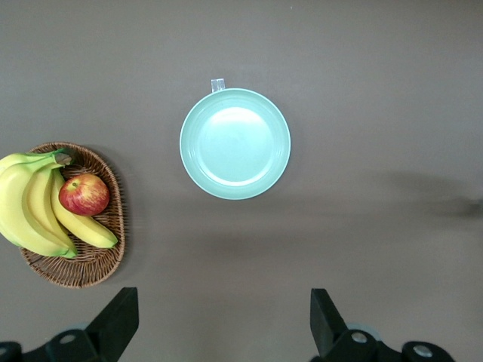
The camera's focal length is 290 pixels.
[request] Which is narrower when measured in real life, the plate @ (235, 135) or the red apple?
[reply] the red apple
[request] What vertical direction in the picture is the red apple from the plate @ (235, 135), up or down?
[reply] down
[request] When the brown wicker basket @ (94, 264) is moved to the plate @ (235, 135), does it go right or left in the photo?
[reply] right
[request] For the plate @ (235, 135) to end up at the red apple, does it shift right or left?
[reply] left
[request] Image-space vertical direction of the brown wicker basket @ (94, 264) relative to the red apple: up or down?
[reply] down
